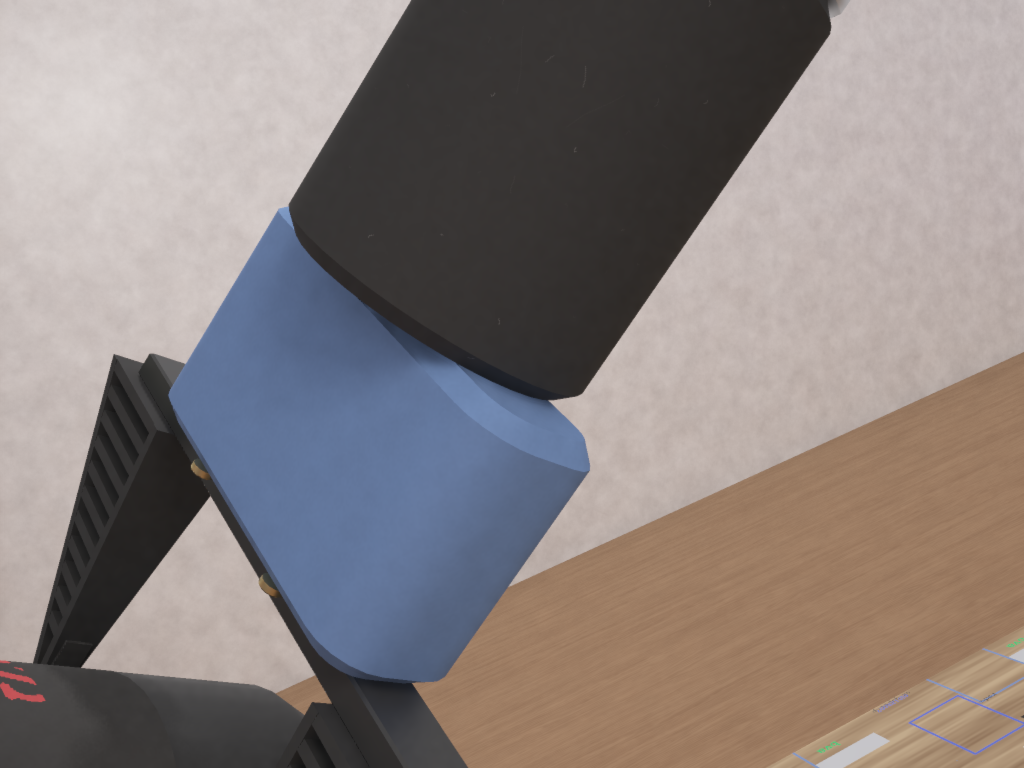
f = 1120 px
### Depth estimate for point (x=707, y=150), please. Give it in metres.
0.169 m

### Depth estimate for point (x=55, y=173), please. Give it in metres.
2.927 m

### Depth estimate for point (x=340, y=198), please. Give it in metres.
0.171 m

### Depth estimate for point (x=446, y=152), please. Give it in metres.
0.163 m

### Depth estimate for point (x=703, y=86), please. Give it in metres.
0.162 m

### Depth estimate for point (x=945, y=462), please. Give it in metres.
3.469 m

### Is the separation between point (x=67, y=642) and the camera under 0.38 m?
yes

